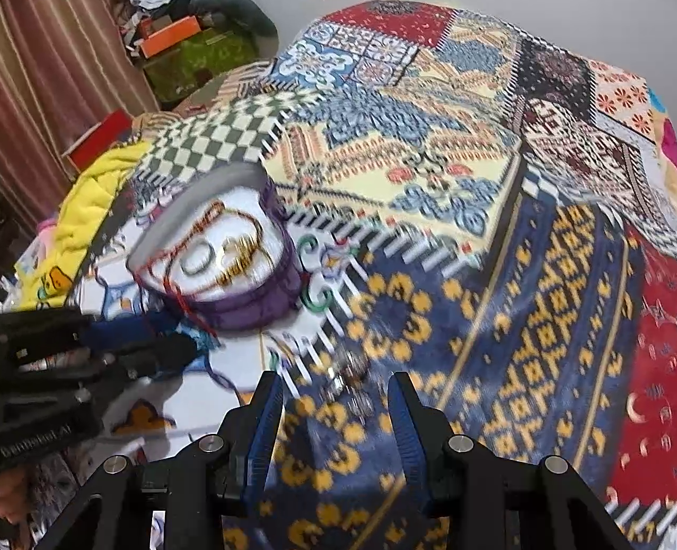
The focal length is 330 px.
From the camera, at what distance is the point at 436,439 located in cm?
7.8

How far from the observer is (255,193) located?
18.6cm

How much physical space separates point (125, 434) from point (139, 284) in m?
0.084

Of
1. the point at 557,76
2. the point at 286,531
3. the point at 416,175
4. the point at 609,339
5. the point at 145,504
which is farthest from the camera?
the point at 557,76

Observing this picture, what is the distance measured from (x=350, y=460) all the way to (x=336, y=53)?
0.586 metres

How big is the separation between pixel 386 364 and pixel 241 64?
175.8 centimetres

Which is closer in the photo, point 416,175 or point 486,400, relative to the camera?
point 486,400

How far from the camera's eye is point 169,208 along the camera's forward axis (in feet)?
0.612

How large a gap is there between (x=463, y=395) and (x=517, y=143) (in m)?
0.262

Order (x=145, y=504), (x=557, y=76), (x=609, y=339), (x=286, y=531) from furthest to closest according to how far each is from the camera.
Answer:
(x=557, y=76), (x=609, y=339), (x=286, y=531), (x=145, y=504)

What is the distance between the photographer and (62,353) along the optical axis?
13.0 centimetres

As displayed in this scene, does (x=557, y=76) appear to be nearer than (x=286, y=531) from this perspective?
No

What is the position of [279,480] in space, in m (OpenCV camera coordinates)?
(-0.024, 0.085, 0.114)

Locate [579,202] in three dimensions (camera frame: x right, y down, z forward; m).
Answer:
(0.140, -0.045, 0.150)

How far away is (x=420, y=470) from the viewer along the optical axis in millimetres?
70

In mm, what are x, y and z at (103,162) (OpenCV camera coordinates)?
(-393, -201, 424)

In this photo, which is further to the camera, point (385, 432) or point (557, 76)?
point (557, 76)

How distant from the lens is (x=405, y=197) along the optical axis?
172mm

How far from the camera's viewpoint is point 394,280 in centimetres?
15.8

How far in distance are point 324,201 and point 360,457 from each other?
13.7 cm

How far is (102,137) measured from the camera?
35.22 inches

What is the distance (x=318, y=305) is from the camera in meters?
0.169
